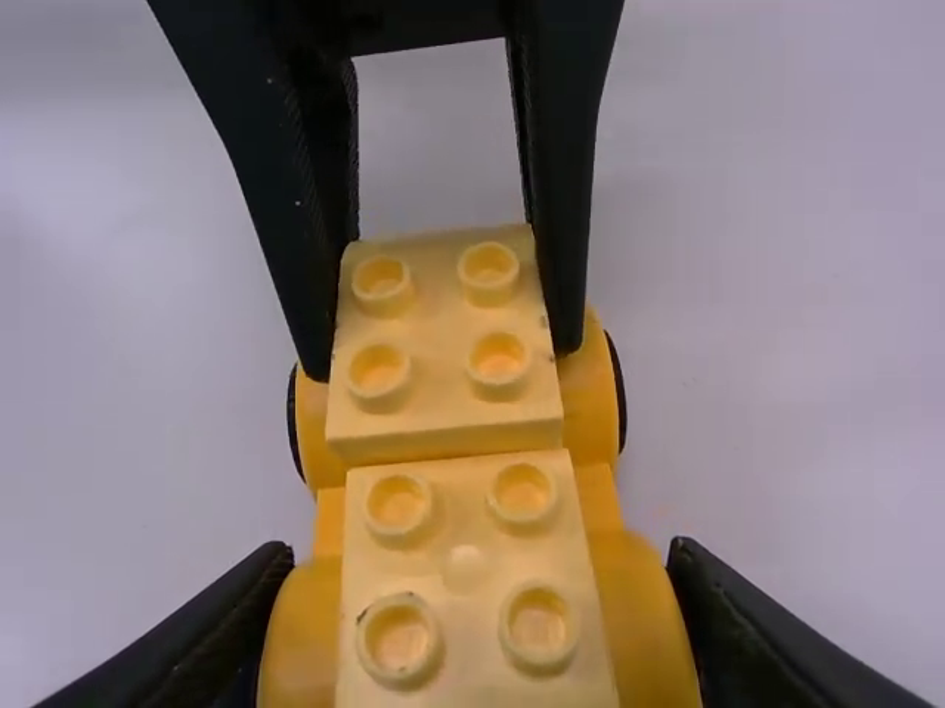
Query: Figure out the distance from the fingertips to the deep-yellow plastic block at pixel <445, 372>. Give it in inches. Digits only.
Result: 1.4
